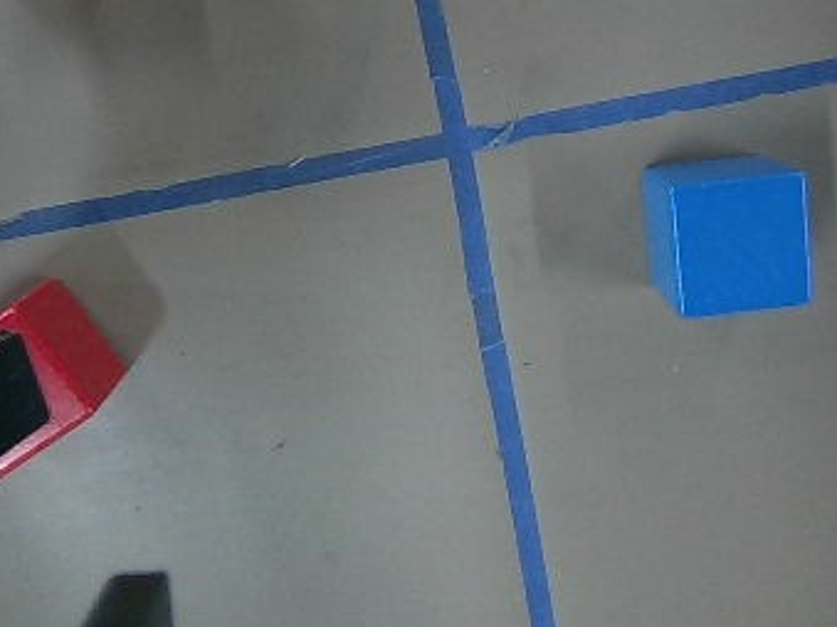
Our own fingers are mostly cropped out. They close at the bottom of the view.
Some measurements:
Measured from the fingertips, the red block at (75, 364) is 30.0 cm away.
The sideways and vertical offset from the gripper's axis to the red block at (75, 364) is 14.4 cm to the left and 3.5 cm down.
